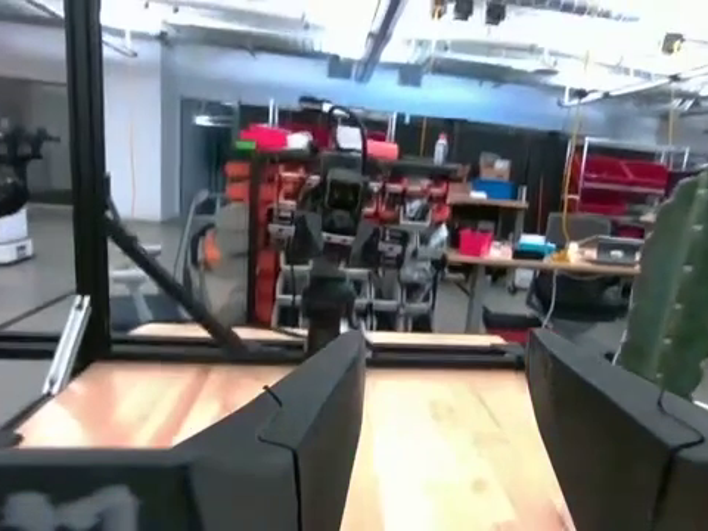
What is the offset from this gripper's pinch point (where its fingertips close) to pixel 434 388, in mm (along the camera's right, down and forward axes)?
(108, 177, 643)

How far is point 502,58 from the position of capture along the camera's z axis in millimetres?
4831

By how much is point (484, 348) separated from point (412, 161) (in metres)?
1.62

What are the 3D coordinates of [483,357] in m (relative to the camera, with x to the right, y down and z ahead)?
(0.235, 0.168, 0.847)

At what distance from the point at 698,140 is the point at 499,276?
295.9cm

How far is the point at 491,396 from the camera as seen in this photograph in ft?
2.41

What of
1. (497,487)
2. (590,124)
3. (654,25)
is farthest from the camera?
(590,124)

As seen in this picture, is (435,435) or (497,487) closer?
(497,487)

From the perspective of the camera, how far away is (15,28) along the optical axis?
4668mm

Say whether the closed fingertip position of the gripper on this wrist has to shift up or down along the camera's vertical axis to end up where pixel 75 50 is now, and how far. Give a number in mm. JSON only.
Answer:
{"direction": "up", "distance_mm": 316}

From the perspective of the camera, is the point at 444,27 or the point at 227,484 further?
the point at 444,27

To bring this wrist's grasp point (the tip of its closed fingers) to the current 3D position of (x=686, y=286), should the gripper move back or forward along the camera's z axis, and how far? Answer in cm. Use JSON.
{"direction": "forward", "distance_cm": 25.7}

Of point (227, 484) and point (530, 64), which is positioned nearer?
point (227, 484)

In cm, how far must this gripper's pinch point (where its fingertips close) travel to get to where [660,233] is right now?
37.6

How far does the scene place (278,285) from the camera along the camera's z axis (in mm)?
2528

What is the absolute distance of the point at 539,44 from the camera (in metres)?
4.74

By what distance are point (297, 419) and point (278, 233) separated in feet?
1.81

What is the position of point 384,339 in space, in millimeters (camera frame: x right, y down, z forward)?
(62, 148, 948)

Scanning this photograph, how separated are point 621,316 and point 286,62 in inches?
162.35

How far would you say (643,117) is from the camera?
5.04m

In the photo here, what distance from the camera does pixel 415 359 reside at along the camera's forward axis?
2.713 feet

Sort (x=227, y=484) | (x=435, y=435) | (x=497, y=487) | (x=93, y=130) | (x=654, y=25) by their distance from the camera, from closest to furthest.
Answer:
(x=227, y=484) < (x=497, y=487) < (x=435, y=435) < (x=93, y=130) < (x=654, y=25)

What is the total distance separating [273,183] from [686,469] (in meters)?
2.57

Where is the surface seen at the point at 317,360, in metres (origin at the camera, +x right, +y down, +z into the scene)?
(-0.006, 0.017, 0.088)

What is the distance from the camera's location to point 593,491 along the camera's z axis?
72mm

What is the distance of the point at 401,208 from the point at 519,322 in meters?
1.22

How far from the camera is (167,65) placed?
199.95 inches
